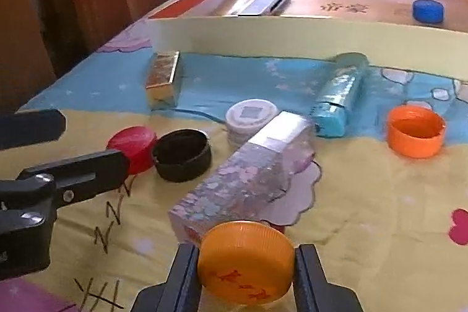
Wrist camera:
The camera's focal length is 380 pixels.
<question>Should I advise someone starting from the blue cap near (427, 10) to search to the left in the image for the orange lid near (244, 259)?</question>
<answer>Yes.</answer>
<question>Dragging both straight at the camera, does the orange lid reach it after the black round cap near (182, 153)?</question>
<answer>No.</answer>
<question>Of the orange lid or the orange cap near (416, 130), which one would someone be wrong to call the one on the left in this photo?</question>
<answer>The orange cap.</answer>
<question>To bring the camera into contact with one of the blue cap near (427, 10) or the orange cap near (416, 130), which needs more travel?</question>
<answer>The blue cap.</answer>
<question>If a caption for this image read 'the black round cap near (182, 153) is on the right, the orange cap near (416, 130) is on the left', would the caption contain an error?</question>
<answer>Yes.</answer>
